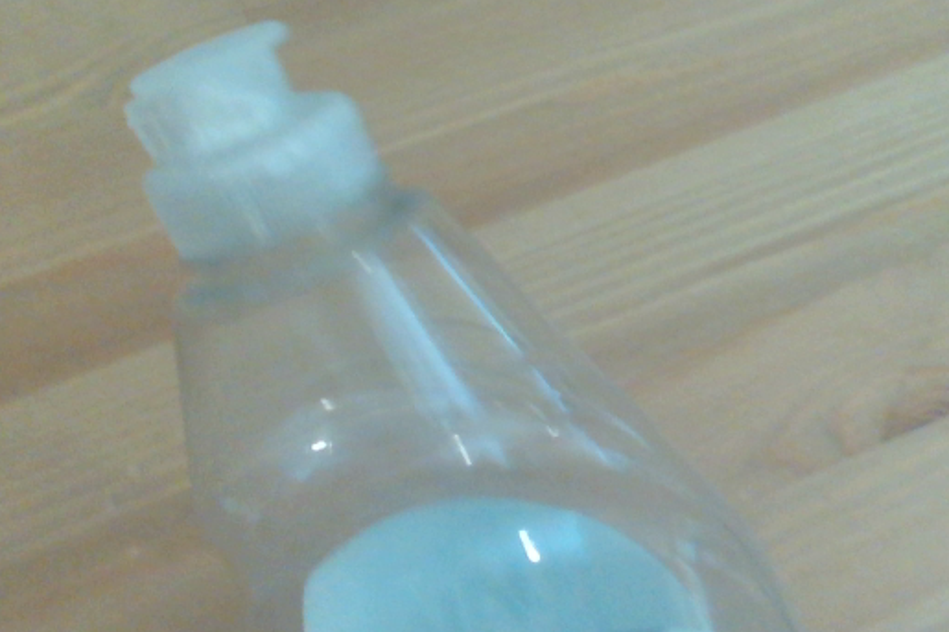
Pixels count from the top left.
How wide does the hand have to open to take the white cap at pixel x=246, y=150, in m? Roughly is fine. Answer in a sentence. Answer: The white cap at pixel x=246, y=150 has a width of 0.07 meters.
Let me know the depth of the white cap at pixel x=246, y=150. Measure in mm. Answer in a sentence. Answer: Measured from the camera, the white cap at pixel x=246, y=150 is 341 millimeters away.
